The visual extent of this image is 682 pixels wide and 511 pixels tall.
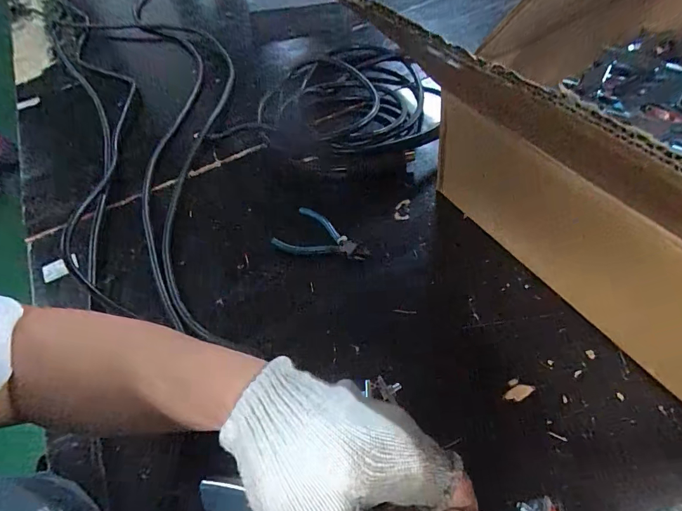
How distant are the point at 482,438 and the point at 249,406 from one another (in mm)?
247

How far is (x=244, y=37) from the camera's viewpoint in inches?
40.77

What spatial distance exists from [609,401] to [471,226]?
9.36 inches

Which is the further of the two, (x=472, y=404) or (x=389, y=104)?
(x=389, y=104)

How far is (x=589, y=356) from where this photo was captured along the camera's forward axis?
0.38 meters

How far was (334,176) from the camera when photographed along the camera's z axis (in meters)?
0.60

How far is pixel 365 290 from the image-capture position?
0.47m

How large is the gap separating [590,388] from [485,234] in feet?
0.67

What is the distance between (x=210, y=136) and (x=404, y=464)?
0.63 meters

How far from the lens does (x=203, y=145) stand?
67.8 cm

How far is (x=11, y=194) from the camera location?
203.8cm

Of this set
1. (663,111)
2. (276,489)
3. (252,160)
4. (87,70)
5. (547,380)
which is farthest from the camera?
(87,70)

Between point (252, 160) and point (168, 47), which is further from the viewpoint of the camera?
point (168, 47)

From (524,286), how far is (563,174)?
0.14 meters

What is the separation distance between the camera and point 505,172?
1.357 ft

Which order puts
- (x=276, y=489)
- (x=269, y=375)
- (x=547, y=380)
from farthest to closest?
(x=547, y=380), (x=269, y=375), (x=276, y=489)

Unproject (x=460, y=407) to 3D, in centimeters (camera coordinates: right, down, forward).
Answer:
(11.5, 14.5, 37.4)

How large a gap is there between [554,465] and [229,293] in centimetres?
39.2

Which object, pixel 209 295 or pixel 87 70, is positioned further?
pixel 87 70

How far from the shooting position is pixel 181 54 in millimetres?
940

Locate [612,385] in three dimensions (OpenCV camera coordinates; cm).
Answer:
(25.6, 12.2, 35.9)

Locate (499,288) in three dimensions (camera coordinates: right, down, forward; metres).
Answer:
(0.178, 0.037, 0.438)

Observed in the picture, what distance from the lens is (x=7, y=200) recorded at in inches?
81.62
